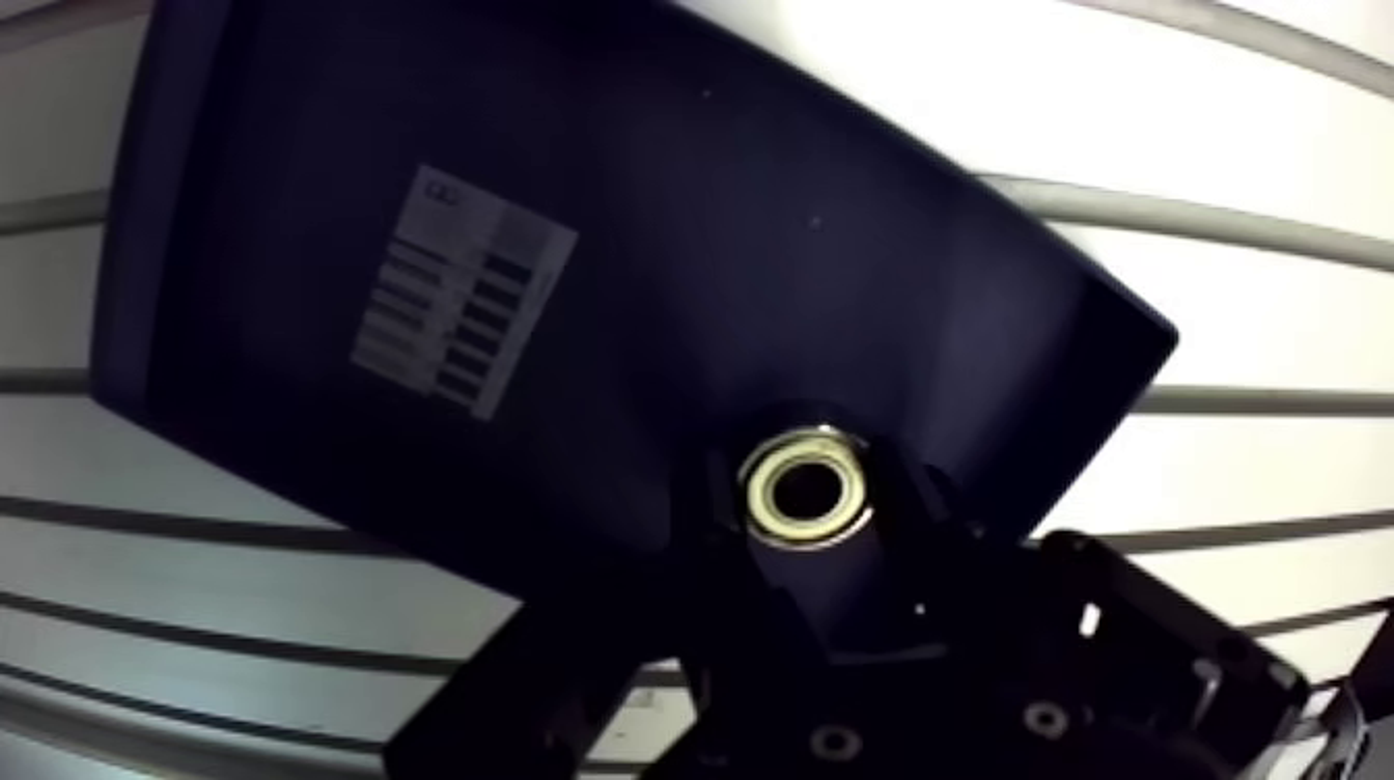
Width of the white label please. Roughly is fine. Reply in plain English.

Close to 36 mm.

How far away does the black tray sit from the point where this was shot? Roughly is fine. Reply in plain English.

It's about 158 mm away.

Give me the depth of the white label. Roughly is fine. Reply in plain English.

Its depth is about 164 mm.

